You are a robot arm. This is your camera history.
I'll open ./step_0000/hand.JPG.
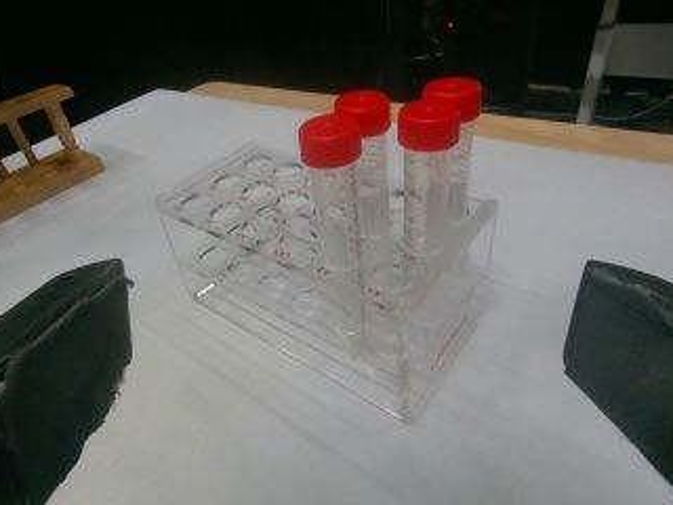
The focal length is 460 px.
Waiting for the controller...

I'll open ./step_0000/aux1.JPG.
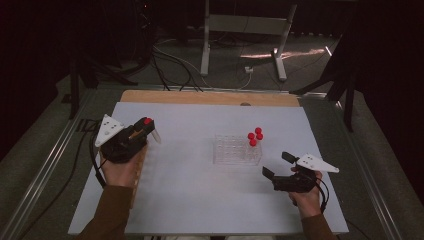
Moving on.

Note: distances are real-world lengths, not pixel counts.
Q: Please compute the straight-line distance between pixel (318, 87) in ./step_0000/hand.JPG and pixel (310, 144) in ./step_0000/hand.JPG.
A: Straight line: 163.3 cm.
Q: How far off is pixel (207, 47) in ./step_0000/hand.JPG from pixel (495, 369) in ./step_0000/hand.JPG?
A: Just about 154.9 cm.
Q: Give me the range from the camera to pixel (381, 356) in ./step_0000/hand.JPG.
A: Roughly 19.4 cm.
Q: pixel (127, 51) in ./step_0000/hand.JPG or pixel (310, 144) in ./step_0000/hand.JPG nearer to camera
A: It's pixel (310, 144) in ./step_0000/hand.JPG.
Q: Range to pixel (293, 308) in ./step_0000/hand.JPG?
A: It's 25.1 cm away.
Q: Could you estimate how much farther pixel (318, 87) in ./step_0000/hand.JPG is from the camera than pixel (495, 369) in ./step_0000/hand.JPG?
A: 145.3 cm more distance.
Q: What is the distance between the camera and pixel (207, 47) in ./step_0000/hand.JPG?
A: 148.7 cm from the camera.
